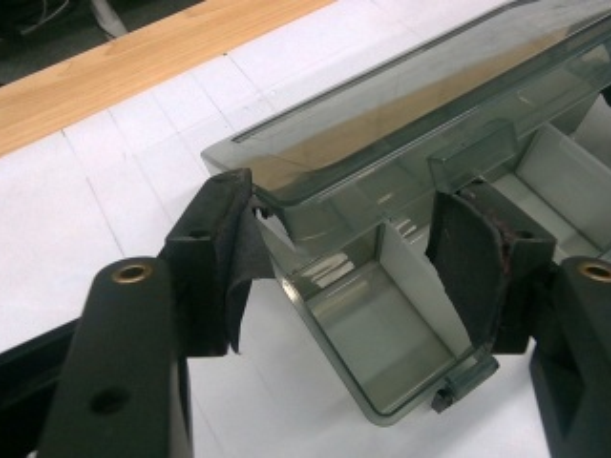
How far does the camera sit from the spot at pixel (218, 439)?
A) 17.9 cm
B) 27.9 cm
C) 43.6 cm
A
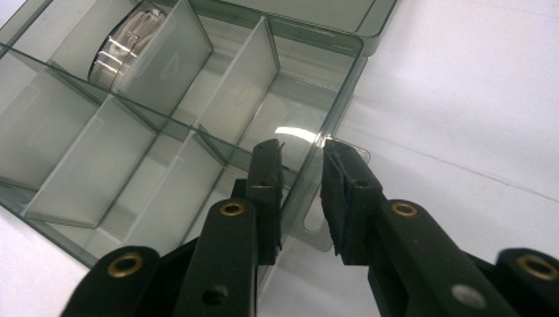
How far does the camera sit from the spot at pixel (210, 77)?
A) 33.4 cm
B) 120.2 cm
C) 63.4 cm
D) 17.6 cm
D
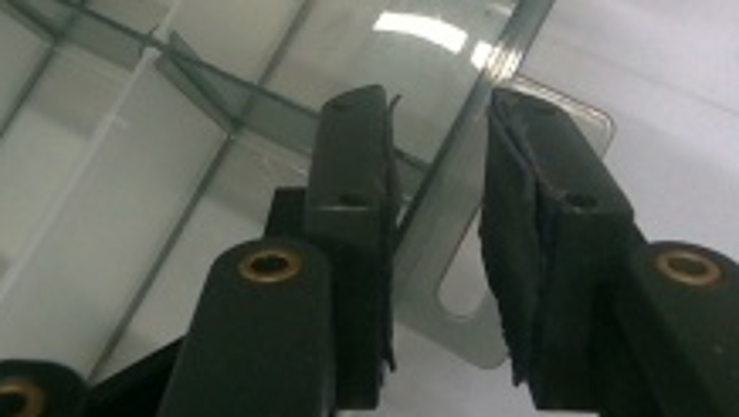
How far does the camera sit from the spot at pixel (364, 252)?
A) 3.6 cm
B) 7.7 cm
B
